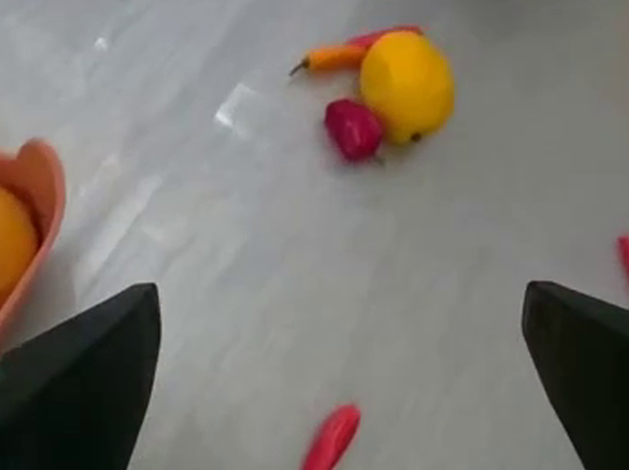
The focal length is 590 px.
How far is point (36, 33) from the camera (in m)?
0.312
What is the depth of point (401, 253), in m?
0.334
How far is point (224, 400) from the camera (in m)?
0.276
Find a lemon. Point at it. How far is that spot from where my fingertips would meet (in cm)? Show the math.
Where the fingertips would meet: at (340, 318), depth ≈ 11.0 cm
Lemon: at (408, 78), depth ≈ 32.7 cm
Ahead = object depth − fingertip depth = 32.7 − 11.0 = 21.7 cm
Right of the fingertips ≈ 5.8 cm
Down from the fingertips ≈ -9.6 cm
Total distance = √(ahead² + right² + down²) = √(21.7² + 5.8² + (-9.6)²) = 24.4 cm
